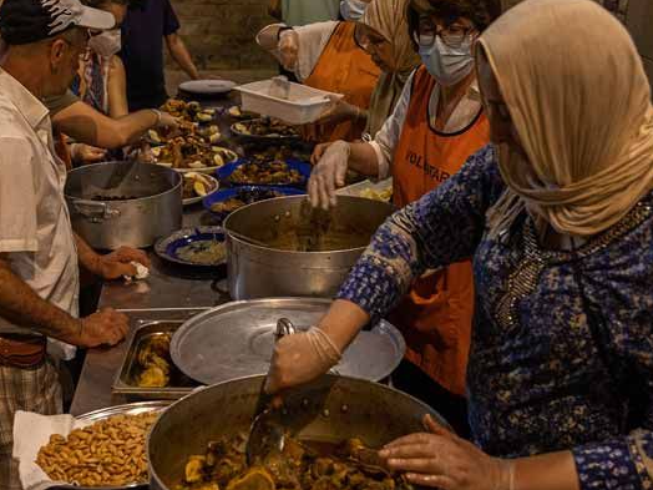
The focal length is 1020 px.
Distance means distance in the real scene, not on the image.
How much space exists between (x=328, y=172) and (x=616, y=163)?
142 cm

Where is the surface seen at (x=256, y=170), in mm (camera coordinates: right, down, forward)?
(-299, -315, 4269)

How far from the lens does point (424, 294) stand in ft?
8.81

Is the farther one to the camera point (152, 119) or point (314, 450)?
point (152, 119)

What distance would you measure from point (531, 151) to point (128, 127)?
2.13 metres

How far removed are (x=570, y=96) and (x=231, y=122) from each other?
4191 mm

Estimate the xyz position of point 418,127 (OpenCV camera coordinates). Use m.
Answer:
(0.25, -0.32, 2.80)

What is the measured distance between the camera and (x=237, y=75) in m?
14.0

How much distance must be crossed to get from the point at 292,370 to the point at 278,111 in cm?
257

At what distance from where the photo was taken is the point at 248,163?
14.4 feet

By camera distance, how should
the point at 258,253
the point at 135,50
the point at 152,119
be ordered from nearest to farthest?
the point at 258,253 → the point at 152,119 → the point at 135,50

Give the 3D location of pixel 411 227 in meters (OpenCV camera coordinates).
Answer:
(0.16, -0.03, 1.90)

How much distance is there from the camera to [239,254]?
263 centimetres

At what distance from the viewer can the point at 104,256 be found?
3223mm

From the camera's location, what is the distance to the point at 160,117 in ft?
12.0

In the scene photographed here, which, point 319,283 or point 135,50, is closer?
point 319,283

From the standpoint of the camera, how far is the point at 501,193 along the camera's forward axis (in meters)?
1.79

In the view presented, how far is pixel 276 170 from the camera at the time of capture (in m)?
4.28

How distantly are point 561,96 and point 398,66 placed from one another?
7.09 feet

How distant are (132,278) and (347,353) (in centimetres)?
93

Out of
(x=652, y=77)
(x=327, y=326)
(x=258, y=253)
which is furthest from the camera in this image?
(x=652, y=77)

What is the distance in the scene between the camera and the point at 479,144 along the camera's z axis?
2.61m
